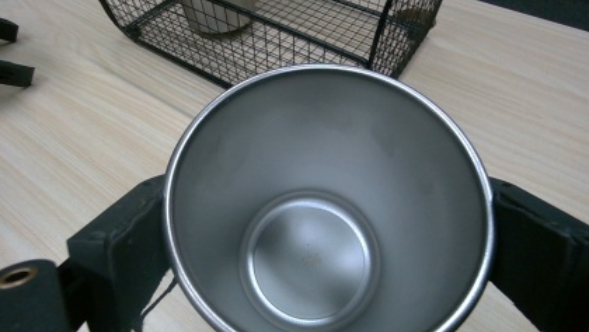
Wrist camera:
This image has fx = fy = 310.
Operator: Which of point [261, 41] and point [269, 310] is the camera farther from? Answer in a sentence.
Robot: Between point [269, 310] and point [261, 41], the one that lies farther from the camera is point [261, 41].
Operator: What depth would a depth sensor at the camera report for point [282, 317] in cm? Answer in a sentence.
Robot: In this image, the depth of point [282, 317] is roughly 10.5 cm.
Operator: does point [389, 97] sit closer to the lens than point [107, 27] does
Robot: Yes
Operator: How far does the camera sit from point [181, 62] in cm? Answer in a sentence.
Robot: The depth of point [181, 62] is 34.0 cm.
